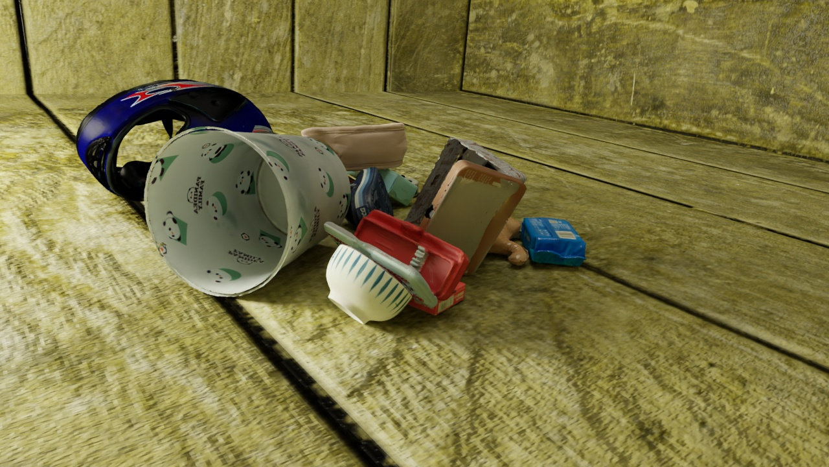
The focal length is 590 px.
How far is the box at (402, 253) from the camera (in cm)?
81.8
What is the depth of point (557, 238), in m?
1.030
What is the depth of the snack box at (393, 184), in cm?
130.9
